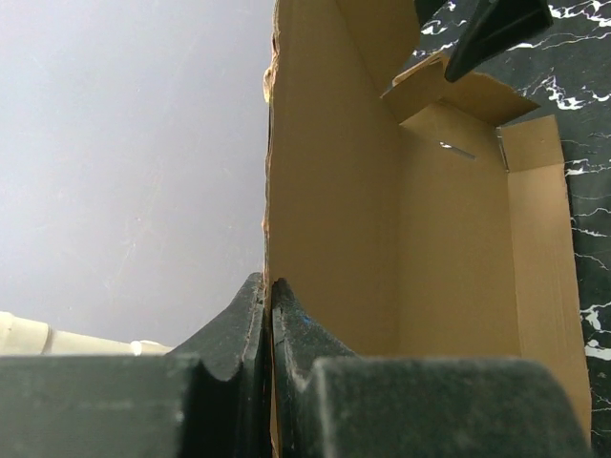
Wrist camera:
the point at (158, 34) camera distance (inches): 25
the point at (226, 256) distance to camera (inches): 29
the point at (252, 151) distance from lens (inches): 30
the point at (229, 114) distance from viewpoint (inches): 29
